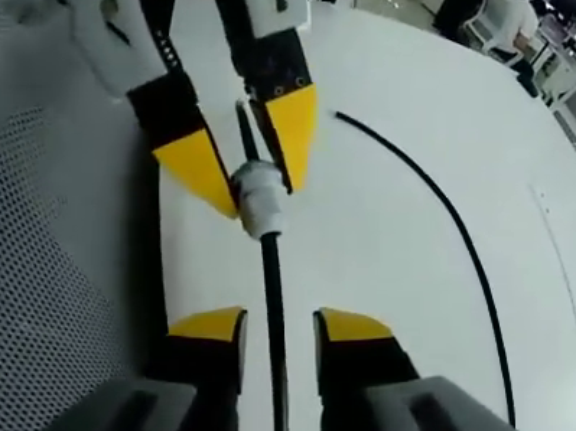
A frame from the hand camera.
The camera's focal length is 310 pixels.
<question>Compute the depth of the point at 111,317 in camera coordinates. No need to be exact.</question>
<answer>about 17 cm</answer>
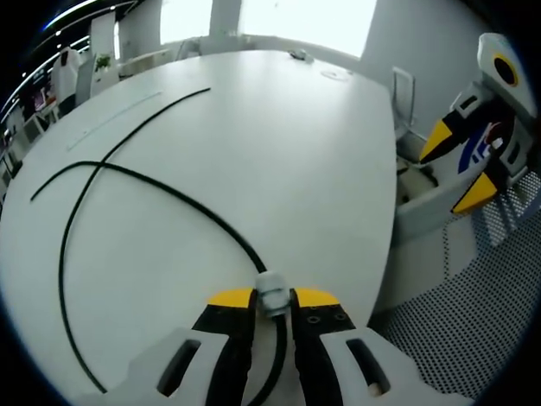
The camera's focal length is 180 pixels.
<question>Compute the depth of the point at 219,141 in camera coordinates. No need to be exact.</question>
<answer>about 23 cm</answer>
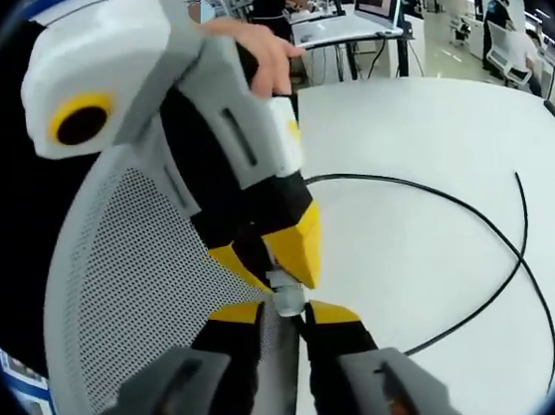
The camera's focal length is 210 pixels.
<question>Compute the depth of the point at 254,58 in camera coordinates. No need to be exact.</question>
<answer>about 7 cm</answer>
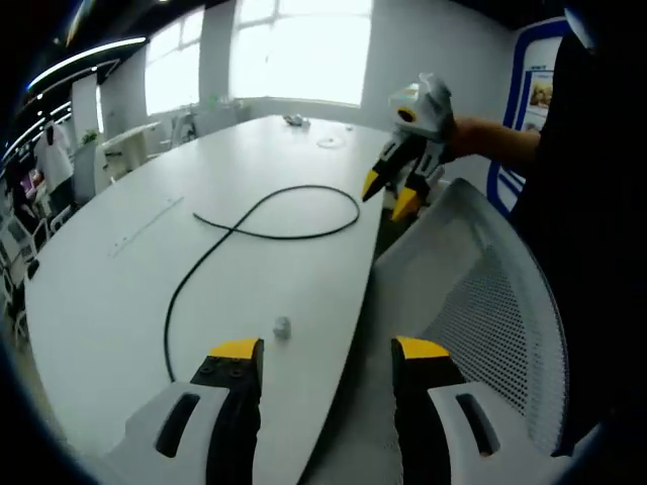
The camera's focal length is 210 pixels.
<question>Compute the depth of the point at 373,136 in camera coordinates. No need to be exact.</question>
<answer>about 141 cm</answer>
